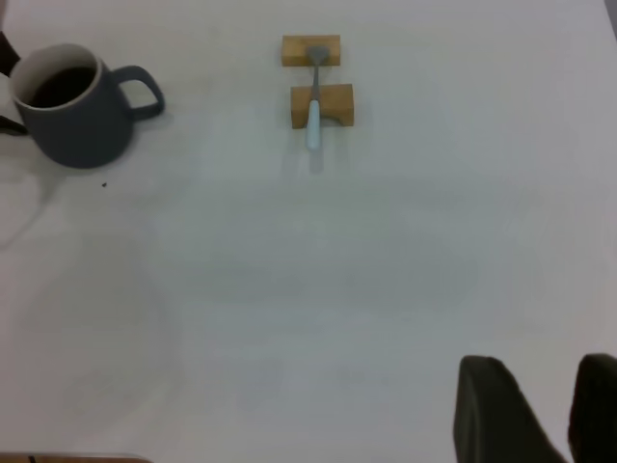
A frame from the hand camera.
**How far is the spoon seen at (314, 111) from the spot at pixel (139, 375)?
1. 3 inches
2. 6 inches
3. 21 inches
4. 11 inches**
4. 11 inches

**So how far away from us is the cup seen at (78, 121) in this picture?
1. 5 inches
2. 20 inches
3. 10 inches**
2. 20 inches

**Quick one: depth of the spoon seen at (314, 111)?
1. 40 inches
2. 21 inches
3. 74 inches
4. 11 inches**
2. 21 inches

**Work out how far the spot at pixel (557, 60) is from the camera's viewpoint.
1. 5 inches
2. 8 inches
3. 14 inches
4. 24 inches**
4. 24 inches

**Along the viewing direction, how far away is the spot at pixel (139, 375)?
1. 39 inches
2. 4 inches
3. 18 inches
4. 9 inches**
3. 18 inches

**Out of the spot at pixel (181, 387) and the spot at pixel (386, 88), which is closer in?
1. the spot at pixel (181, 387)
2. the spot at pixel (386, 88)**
1. the spot at pixel (181, 387)

